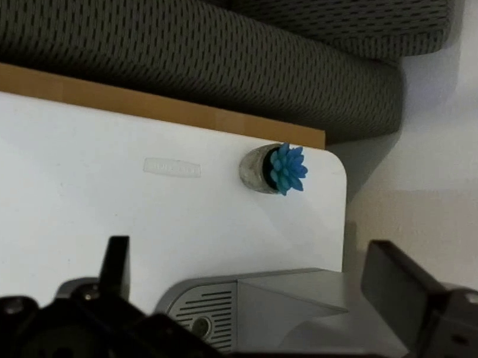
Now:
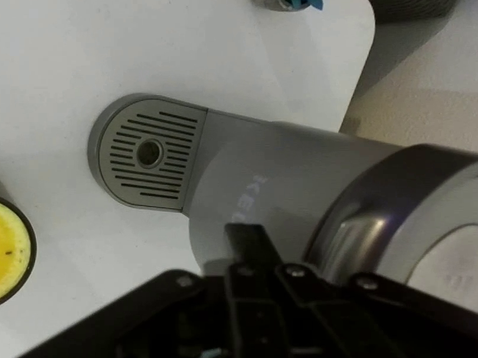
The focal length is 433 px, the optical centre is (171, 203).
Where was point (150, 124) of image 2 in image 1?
[197, 306]
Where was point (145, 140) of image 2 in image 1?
[196, 319]
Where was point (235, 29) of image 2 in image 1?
[240, 210]
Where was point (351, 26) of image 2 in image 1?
[326, 176]
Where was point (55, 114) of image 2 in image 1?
hidden
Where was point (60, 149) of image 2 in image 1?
hidden
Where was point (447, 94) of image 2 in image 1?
[421, 192]
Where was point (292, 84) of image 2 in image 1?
[294, 233]
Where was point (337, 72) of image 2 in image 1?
[326, 211]
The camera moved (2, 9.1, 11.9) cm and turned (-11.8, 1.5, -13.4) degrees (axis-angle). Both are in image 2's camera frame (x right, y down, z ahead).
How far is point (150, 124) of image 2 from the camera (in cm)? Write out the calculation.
Match in image 1: (197, 306)
Lens distortion: small
With the camera's turn undone = (197, 306) rotated by (11.8, -1.5, 13.4) degrees = (171, 217)
Disparity in y = 217 - 124 = 93 px
Pixels from centre = 217 - 203 = 14 px
Depth = (focal length · move down - pixels from centre · move ahead) / disparity = (433 · 9.1 - 14 · 11.9) / 93 = (3940.3 - 166.6) / 93 = 3773.7 / 93 = 40.6 cm
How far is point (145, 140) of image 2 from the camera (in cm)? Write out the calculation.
Match in image 1: (196, 319)
Lens distortion: small
With the camera's turn undone = (196, 319) rotated by (11.8, -1.5, 13.4) degrees = (168, 229)
Disparity in y = 229 - 140 = 89 px
Pixels from centre = 229 - 203 = 26 px
Depth = (focal length · move down - pixels from centre · move ahead) / disparity = (433 · 9.1 - 26 · 11.9) / 89 = (3940.3 - 309.4) / 89 = 3630.9 / 89 = 40.8 cm
